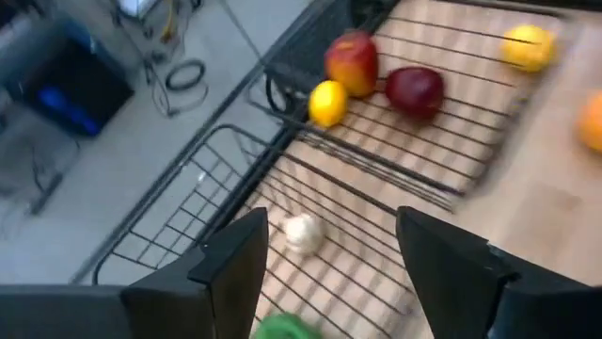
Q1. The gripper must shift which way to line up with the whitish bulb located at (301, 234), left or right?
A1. left

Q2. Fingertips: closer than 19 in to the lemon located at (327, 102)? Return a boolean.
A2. true

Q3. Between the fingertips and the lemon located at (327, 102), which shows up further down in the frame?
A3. the fingertips

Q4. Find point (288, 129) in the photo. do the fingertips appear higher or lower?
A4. lower

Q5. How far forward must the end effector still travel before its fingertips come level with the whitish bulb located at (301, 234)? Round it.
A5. around 0.21 m

